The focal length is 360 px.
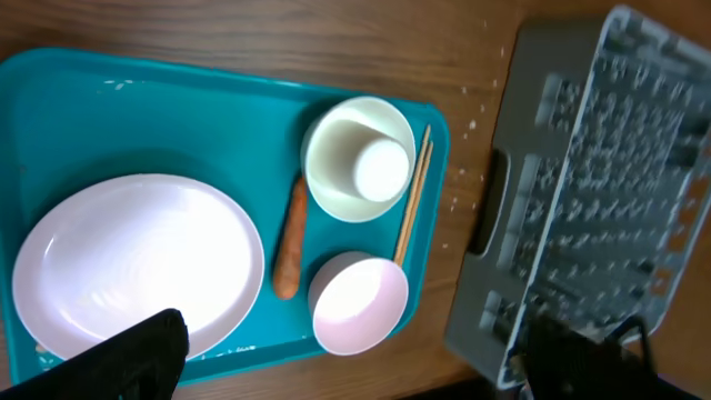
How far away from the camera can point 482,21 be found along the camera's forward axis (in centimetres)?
42.7

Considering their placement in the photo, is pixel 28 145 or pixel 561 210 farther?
pixel 561 210

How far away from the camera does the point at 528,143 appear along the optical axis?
1.481 feet

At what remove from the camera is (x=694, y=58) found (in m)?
0.499

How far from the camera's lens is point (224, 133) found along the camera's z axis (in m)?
0.323

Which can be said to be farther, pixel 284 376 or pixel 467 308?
pixel 467 308

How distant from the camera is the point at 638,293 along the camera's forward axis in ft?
2.484

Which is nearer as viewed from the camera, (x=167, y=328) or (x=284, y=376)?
(x=167, y=328)

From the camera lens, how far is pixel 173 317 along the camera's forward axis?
9.1cm

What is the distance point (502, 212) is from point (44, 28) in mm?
493

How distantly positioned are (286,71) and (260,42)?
3.3 cm

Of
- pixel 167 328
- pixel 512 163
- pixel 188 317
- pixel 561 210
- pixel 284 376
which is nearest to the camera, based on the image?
pixel 167 328

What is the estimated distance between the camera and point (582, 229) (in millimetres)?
625

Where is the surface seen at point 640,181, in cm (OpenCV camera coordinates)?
(53.0, -3.6, 66.8)

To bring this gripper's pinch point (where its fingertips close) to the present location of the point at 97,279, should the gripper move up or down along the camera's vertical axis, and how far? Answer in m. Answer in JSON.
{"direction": "down", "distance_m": 0.033}

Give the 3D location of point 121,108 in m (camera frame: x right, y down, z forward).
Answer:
(-0.184, -0.073, 0.281)

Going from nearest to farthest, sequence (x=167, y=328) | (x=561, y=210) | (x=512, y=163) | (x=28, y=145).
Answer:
(x=167, y=328) < (x=28, y=145) < (x=512, y=163) < (x=561, y=210)

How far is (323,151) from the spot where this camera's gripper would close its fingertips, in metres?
0.241

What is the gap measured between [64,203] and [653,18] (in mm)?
835

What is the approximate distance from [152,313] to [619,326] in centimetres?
56.2

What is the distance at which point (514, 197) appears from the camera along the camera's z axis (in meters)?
0.467

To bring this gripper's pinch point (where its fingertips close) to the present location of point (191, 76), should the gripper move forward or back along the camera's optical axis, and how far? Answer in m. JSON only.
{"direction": "forward", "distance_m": 0.196}

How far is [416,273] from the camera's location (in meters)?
0.479

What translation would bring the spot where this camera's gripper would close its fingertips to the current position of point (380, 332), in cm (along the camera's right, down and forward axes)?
(2.9, 12.4, 33.7)

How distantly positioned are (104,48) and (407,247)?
1.194ft

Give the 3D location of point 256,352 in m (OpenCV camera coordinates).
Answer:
(-0.113, 0.170, 0.402)

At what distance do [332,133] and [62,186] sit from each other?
0.712ft
